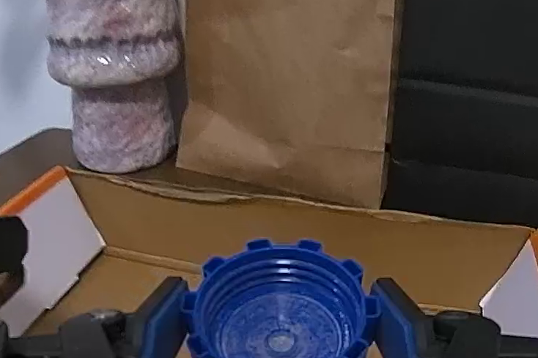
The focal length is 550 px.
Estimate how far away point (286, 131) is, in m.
0.48
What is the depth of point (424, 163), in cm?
41.4
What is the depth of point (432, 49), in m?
0.38
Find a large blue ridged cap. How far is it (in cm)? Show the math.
Location: (280, 321)
Opposite edges: (186, 324), (375, 327)
Span in the image = sqrt((375 - 186)^2 + (327 - 324)^2) = 189 px
Actual span: about 4.5 cm
Depth = focal length * actual span / span in the image = 550 * 4.5 / 189 = 13.1 cm
